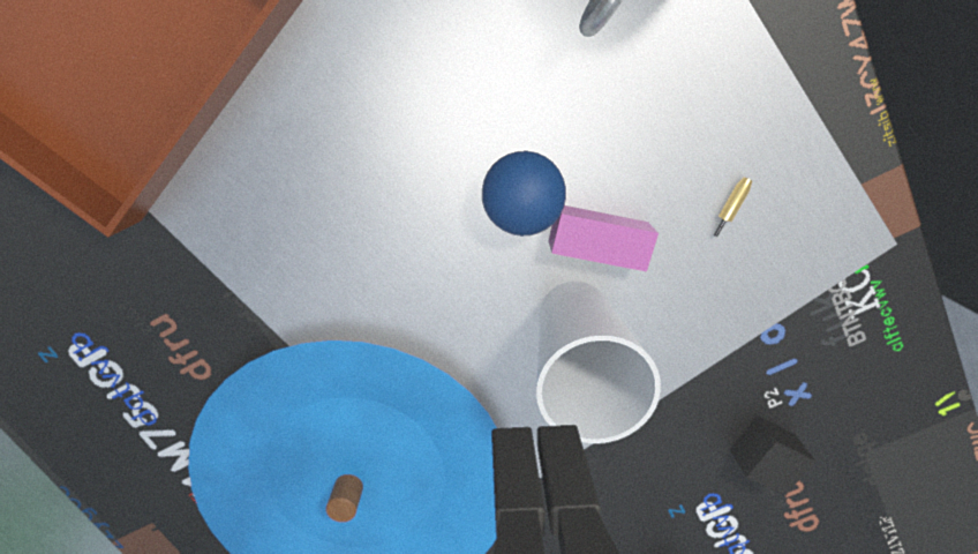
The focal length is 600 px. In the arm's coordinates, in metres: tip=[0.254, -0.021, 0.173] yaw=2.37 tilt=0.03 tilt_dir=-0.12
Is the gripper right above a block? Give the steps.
Block: pixel (603, 238)
Spot straight below the gripper: (507, 196)
Offset right in the picture ~ 0.066 m
Offset up in the picture ~ -0.038 m
Picture right, in the arm's axes = (cos(yaw), sin(yaw)) = (cos(2.37), sin(2.37)) = (-0.717, 0.697)
Picture up, in the arm's axes = (-sin(yaw), cos(yaw)) = (-0.697, -0.717)
Move = offset right * picture right + offset up * picture up = 0.066 * (-0.717, 0.697) + (-0.038) * (-0.697, -0.717) = (-0.021, 0.073) m
New position = tip + move = (0.254, -0.021) + (-0.021, 0.073) = (0.233, 0.052) m
Length of the move = sqrt((-0.021)**2 + 0.073**2) = 0.076 m
Lined up (within 0.02 m)? 0.076 >= 0.02, so no
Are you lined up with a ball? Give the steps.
Ball: pixel (524, 193)
Spot straight below the gripper: (507, 196)
Offset right in the picture ~ 0.011 m
Offset up in the picture ~ 0.002 m
Picture right, in the arm's axes = (cos(yaw), sin(yaw)) = (cos(2.37), sin(2.37)) = (-0.717, 0.697)
Picture up, in the arm's axes = (-sin(yaw), cos(yaw)) = (-0.697, -0.717)
Move = offset right * picture right + offset up * picture up = 0.011 * (-0.717, 0.697) + 0.002 * (-0.697, -0.717) = (-0.009, 0.006) m
New position = tip + move = (0.254, -0.021) + (-0.009, 0.006) = (0.245, -0.015) m
Length of the move = sqrt((-0.009)**2 + 0.006**2) = 0.011 m
Lined up (within 0.02 m)? 0.011 < 0.02, so yes
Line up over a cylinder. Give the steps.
Cylinder: pixel (345, 498)
Spot straight below the gripper: (507, 196)
Offset right in the picture ~ -0.136 m
Offset up in the picture ~ -0.246 m
Picture right, in the arm's axes = (cos(yaw), sin(yaw)) = (cos(2.37), sin(2.37)) = (-0.717, 0.697)
Picture up, in the arm's axes = (-sin(yaw), cos(yaw)) = (-0.697, -0.717)
Move = offset right * picture right + offset up * picture up = -0.136 * (-0.717, 0.697) + (-0.246) * (-0.697, -0.717) = (0.269, 0.082) m
New position = tip + move = (0.254, -0.021) + (0.269, 0.082) = (0.523, 0.061) m
Length of the move = sqrt(0.269**2 + 0.082**2) = 0.281 m
Lined up to begin with (within 0.02 m)? 0.281 >= 0.02, so no
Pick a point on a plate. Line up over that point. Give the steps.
Plate: pixel (336, 429)
Spot straight below the gripper: (507, 196)
Offset right in the picture ~ -0.145 m
Offset up in the picture ~ -0.202 m
Picture right, in the arm's axes = (cos(yaw), sin(yaw)) = (cos(2.37), sin(2.37)) = (-0.717, 0.697)
Picture up, in the arm's axes = (-sin(yaw), cos(yaw)) = (-0.697, -0.717)
Move = offset right * picture right + offset up * picture up = -0.145 * (-0.717, 0.697) + (-0.202) * (-0.697, -0.717) = (0.245, 0.044) m
New position = tip + move = (0.254, -0.021) + (0.245, 0.044) = (0.499, 0.023) m
Length of the move = sqrt(0.245**2 + 0.044**2) = 0.249 m
Lined up to begin with (within 0.02 m)? 0.249 >= 0.02, so no
